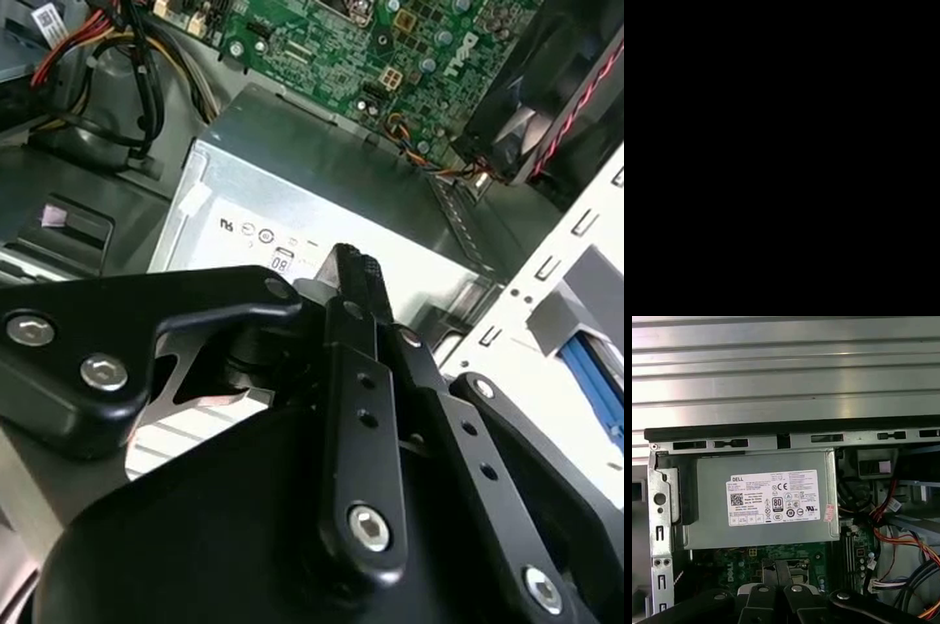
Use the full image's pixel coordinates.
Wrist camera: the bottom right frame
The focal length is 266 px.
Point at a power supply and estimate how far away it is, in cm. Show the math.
Position in the image: (762, 500)
Opposite edges: (698, 503), (835, 495)
Span in the image = √((835 − 698)² + (503 − 495)²) = 137 px
Physical span ≈ 11.5 cm
Depth = focal length × physical span ÷ span in the image = 266 × 11.5 ÷ 137 = 22.3 cm
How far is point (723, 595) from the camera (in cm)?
10.1
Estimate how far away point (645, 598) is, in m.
0.35
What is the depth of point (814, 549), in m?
0.36
